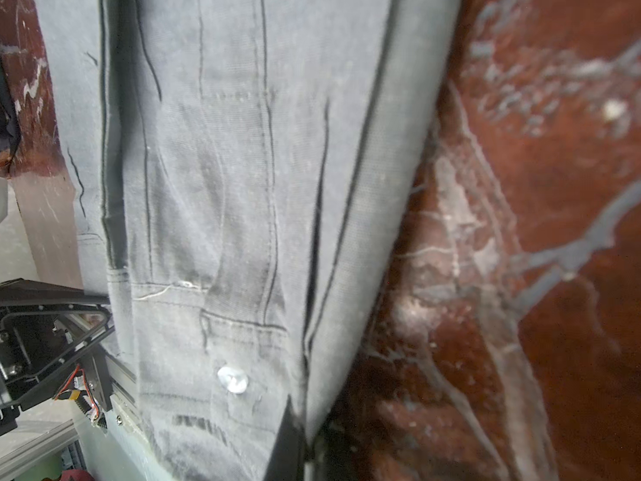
I'm trying to figure out if the point at [296, 287] or the point at [487, 7] is closer to the camera. Which? It looks like the point at [487, 7] is nearer.
What's the camera's distance to the point at [111, 73]? It's roughly 121mm from the lens.
Tell me the distance between the point at [111, 73] and the point at [296, 287]. Straight line: 120mm.
Find the distance between the point at [380, 403] and the camera. 89mm.
Check whether the distance from the camera to the point at [483, 38] is below 100mm. yes
Which is closest to the camera between the point at [426, 186] and the point at [31, 450]? The point at [426, 186] is nearer the lens.
